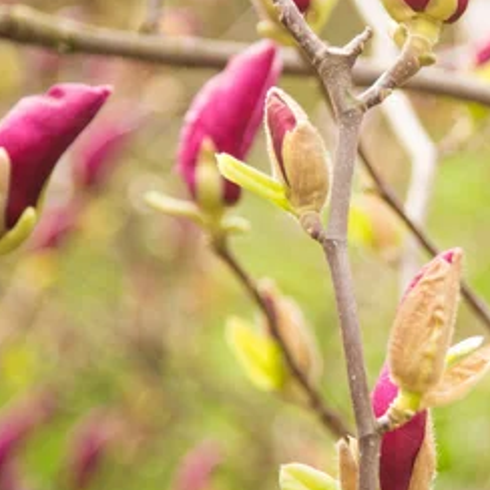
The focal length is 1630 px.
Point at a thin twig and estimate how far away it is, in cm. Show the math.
Location: (280, 340)
Edge pixels: (217, 239), (340, 436)
Apparent span = √((340 - 217)² + (436 - 239)²) = 232 px
Physical span ≈ 7.7 cm
Depth = focal length · physical span / apparent span = 1630 · 7.7 / 232 = 54.1 cm
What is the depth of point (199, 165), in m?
0.48
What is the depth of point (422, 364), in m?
0.36
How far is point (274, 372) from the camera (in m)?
0.55
